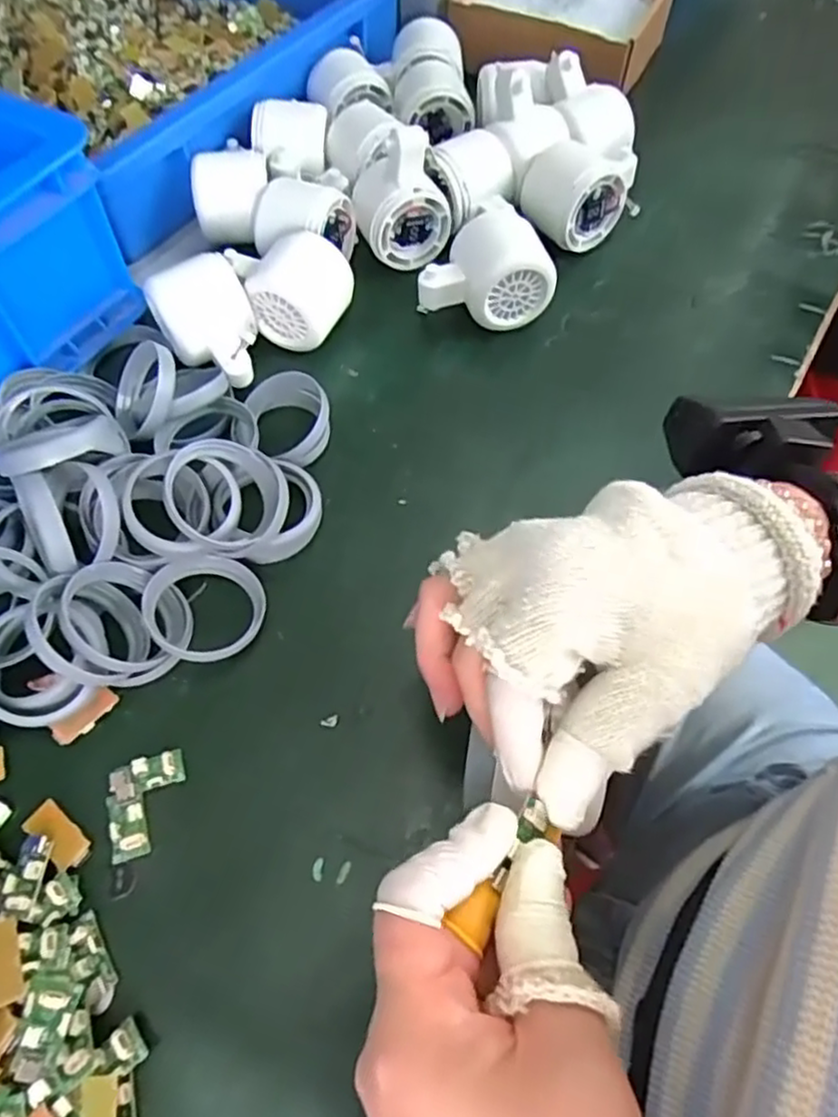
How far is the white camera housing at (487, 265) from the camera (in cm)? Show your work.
Edge pixels: (515, 209), (419, 312)
Physical span ≈ 8.8 cm
Span in pixels = √((515 − 419)² + (312 − 209)²) = 141 px
Focal length ≈ 690 px
Depth = focal length × physical span ÷ span in pixels = 690 × 8.8 ÷ 141 = 43.1 cm
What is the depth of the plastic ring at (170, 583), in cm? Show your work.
Edge pixels: (141, 609), (266, 609)
Physical span ≈ 6.5 cm
Span in pixels = 266 − 141 = 125 px
Depth = focal length × physical span ÷ span in pixels = 690 × 6.5 ÷ 125 = 35.9 cm
